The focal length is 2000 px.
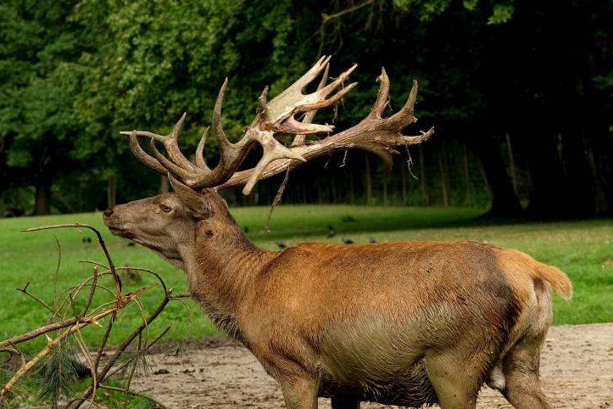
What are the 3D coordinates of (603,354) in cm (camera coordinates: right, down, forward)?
(286, 144, 1923)

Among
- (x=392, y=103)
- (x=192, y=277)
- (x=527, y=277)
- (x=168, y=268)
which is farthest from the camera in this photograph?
(x=392, y=103)

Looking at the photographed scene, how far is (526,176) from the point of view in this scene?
79862 millimetres

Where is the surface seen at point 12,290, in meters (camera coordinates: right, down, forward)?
(-4.86, 1.42, 33.01)

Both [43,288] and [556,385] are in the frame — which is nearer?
[556,385]

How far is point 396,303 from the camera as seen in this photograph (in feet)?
37.0

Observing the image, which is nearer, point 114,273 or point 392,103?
point 114,273

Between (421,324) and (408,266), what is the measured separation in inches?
18.9

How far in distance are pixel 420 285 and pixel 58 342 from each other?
234cm

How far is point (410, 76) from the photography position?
164ft

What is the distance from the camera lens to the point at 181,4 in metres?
49.9

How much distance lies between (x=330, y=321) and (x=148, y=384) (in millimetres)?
6353

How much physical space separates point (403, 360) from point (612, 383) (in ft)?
18.5

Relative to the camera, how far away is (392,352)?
1122 cm

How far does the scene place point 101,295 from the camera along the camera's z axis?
97.5ft

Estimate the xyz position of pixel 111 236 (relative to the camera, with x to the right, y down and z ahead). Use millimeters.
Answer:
(-6342, 1034, 64947)

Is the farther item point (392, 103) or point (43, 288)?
point (392, 103)

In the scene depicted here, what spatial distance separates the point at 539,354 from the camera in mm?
11356

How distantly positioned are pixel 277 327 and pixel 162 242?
69.2 inches

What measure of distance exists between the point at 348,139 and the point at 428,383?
318 centimetres

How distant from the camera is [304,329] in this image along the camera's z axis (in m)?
11.7

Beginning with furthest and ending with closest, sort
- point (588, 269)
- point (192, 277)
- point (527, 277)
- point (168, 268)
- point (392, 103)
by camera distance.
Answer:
point (392, 103) > point (168, 268) > point (588, 269) > point (192, 277) > point (527, 277)

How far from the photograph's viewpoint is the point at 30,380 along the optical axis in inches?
506
